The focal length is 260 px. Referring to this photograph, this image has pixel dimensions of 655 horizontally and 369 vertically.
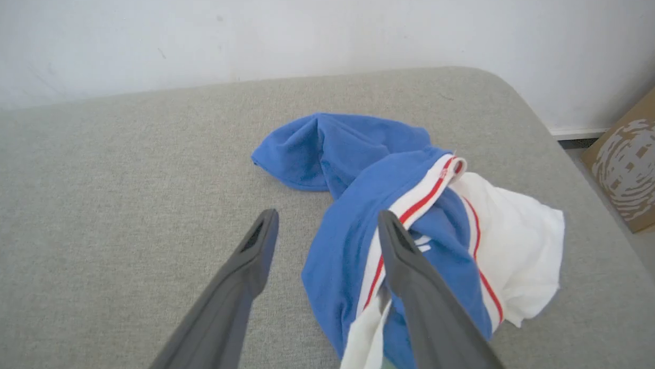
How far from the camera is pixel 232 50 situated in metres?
0.487

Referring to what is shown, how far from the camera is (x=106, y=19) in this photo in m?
0.432

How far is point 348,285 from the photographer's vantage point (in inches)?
6.77

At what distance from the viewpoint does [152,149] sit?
1.012 feet

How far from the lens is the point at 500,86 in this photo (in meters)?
0.377

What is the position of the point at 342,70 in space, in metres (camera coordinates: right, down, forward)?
(0.029, -0.220, 0.525)

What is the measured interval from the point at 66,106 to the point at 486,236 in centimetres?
58.6

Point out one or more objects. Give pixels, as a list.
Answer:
- cardboard box (631, 174)
- garment (361, 168)

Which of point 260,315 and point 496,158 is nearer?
point 260,315

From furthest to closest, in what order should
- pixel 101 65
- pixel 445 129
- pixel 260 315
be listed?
pixel 101 65
pixel 445 129
pixel 260 315

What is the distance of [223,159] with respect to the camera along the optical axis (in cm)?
29.3

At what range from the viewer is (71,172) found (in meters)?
0.289

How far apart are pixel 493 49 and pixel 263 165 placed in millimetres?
512

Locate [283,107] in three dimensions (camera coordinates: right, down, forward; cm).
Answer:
(-5.8, -10.2, 35.5)

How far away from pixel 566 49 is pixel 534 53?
0.216 ft

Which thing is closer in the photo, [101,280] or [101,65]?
[101,280]

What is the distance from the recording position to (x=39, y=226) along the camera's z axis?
0.246m

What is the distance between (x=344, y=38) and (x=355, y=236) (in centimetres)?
42.1
